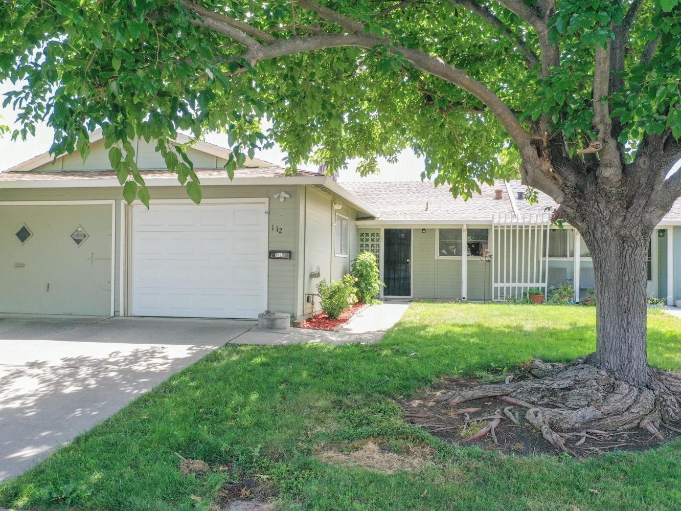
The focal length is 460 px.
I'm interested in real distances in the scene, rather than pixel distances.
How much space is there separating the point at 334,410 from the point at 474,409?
1209 millimetres

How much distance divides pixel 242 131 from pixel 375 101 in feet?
10.7

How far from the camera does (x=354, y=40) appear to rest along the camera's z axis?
4.24 m

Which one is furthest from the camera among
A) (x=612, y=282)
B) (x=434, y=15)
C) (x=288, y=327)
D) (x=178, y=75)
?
(x=288, y=327)

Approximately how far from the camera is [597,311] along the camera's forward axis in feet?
14.3

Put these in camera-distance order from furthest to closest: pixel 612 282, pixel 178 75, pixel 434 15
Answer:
pixel 434 15 → pixel 612 282 → pixel 178 75

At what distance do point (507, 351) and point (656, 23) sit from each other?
12.9ft

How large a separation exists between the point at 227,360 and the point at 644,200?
4649mm

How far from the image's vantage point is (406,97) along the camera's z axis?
6.15m

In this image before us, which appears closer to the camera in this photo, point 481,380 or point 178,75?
point 178,75

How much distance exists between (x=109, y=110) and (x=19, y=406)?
2.89 metres

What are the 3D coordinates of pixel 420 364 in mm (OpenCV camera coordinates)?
(931, 1271, 5360)

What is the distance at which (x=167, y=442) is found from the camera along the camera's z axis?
3.32 meters

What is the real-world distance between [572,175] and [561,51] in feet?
5.73

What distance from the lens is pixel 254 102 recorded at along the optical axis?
336 cm

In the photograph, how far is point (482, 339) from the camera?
678 centimetres

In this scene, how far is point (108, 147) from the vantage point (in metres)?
2.73

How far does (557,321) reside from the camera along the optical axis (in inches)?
340

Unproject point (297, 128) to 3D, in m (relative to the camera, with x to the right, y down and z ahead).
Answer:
(-0.58, -1.73, 6.28)

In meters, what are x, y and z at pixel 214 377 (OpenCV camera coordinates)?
(-1.32, 1.28, 4.88)

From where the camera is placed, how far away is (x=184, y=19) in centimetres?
298

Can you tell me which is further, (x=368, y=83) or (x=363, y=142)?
(x=363, y=142)

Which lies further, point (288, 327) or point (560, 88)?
point (288, 327)
